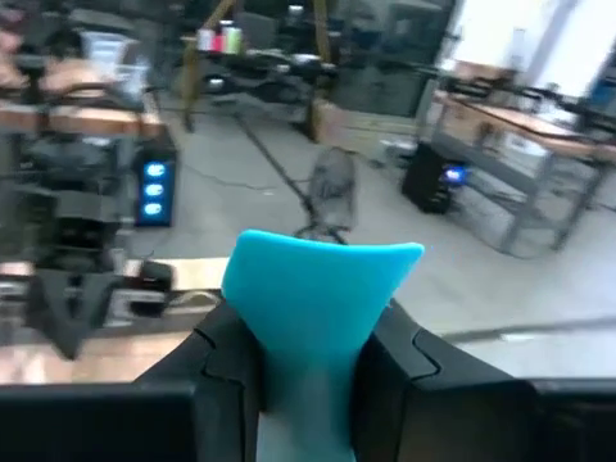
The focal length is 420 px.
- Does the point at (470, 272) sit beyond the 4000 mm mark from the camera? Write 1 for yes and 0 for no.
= 0
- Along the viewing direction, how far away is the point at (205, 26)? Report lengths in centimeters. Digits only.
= 389.8
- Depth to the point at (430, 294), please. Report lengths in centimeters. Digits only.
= 241.5
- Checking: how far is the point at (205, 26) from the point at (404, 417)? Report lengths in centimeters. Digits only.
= 443.7
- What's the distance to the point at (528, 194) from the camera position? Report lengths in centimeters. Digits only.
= 307.3
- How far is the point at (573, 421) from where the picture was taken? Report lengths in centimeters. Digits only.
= 3.7
